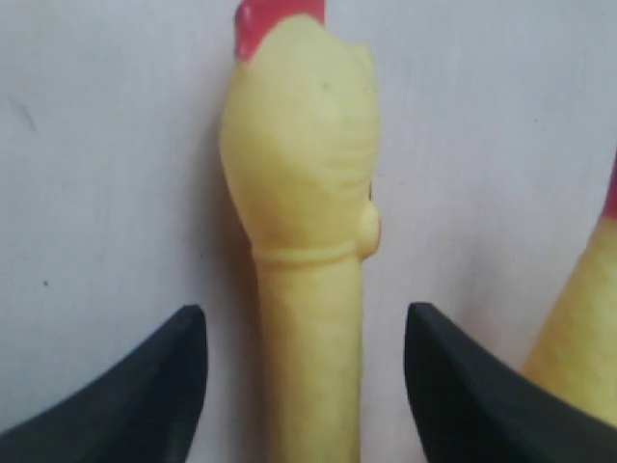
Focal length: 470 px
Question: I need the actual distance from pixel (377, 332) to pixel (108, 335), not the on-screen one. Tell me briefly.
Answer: Just about 8.3 centimetres.

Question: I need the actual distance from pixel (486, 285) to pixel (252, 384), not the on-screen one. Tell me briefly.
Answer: Just about 9.6 centimetres.

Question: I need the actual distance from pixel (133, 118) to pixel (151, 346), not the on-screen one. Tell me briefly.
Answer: Just about 6.1 centimetres.

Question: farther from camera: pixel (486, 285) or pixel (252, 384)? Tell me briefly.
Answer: My answer is pixel (486, 285).

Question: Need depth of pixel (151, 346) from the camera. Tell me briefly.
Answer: Its depth is about 9.4 centimetres.

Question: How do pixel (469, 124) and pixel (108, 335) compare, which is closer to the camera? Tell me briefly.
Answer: Looks like pixel (108, 335).

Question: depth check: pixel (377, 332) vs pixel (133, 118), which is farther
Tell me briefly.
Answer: Pixel (377, 332) is further.

